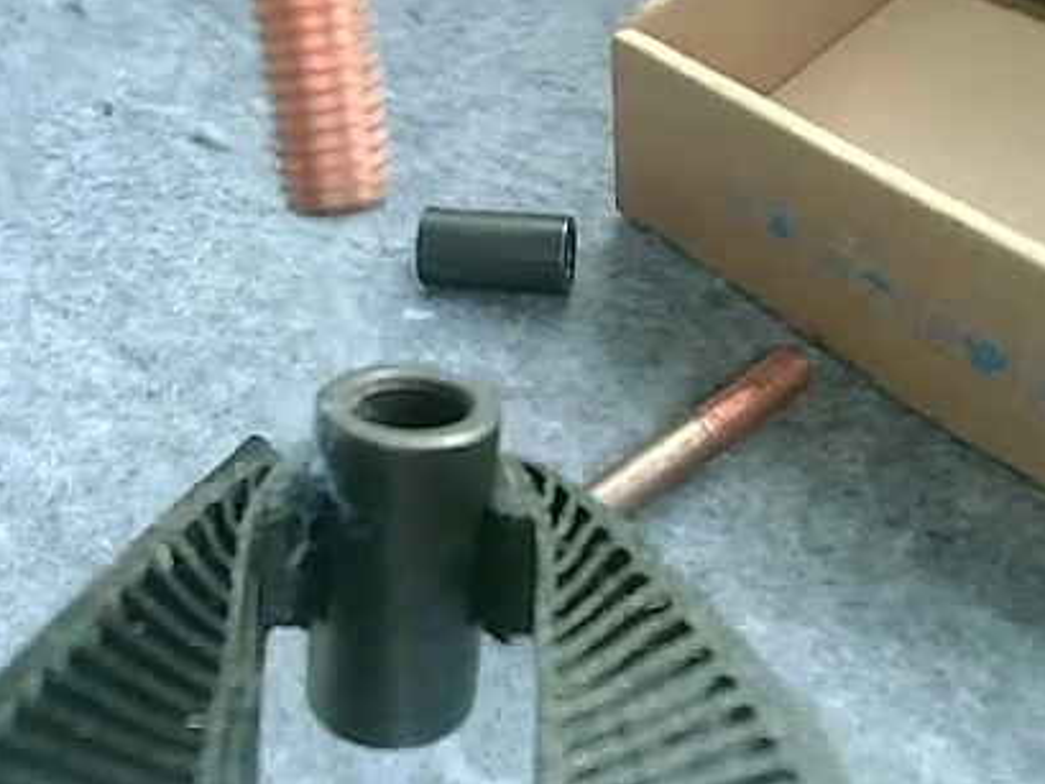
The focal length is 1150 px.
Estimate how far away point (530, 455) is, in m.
0.232
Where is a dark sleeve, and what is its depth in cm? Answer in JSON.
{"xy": [397, 578], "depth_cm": 11.3}
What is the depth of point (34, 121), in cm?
32.6
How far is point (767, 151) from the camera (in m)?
0.220
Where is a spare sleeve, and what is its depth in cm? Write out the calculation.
Position in the image: (499, 251)
Endpoints: (417, 246), (575, 256)
Span in pixels = sqrt((575 - 417)**2 + (256 - 246)**2) = 158 px
Real span ~ 3.5 cm
Depth = focal length * real span / span in pixels = 1150 * 3.5 / 158 = 25.5 cm
